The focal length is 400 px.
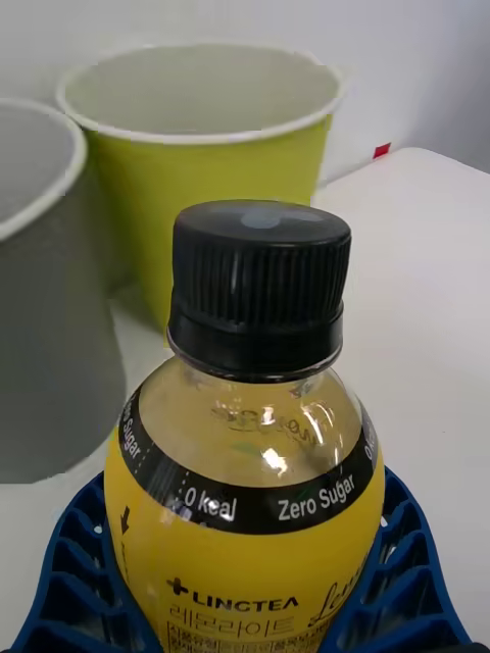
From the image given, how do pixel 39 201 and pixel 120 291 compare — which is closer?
pixel 39 201

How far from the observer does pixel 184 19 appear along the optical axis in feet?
1.179

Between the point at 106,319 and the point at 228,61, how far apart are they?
0.261 metres

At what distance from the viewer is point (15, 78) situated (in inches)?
11.99

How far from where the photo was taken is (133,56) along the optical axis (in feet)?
1.119

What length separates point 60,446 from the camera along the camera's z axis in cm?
30.6

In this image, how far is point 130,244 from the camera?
0.323 metres

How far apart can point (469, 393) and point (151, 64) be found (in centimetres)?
41.9

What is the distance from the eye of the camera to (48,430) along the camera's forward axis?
0.284 m

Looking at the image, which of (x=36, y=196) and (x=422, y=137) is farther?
(x=422, y=137)

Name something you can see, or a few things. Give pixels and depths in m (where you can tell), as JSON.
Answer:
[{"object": "gray bin", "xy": [42, 307], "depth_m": 0.215}, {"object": "PET bottle", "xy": [250, 449]}, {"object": "light green bin", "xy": [204, 154], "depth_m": 0.234}]

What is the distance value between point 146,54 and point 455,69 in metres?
0.600

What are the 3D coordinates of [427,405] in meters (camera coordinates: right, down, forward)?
(0.170, 0.071, 0.369)

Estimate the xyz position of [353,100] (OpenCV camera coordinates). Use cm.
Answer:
(15.8, -32.7, 57.0)

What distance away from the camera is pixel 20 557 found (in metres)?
0.286

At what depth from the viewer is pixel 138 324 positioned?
438 mm

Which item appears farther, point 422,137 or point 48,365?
point 422,137

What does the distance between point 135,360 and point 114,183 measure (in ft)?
0.619
